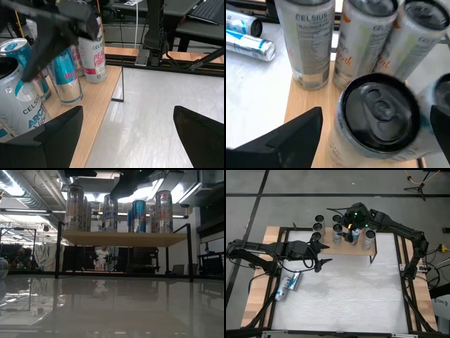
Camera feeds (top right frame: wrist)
Input: Based on the wrist camera, what up or down move of the end effector aligns it with the dark-topped can at pixel (x=377, y=111)?
Output: Nudge it 4 millimeters up.
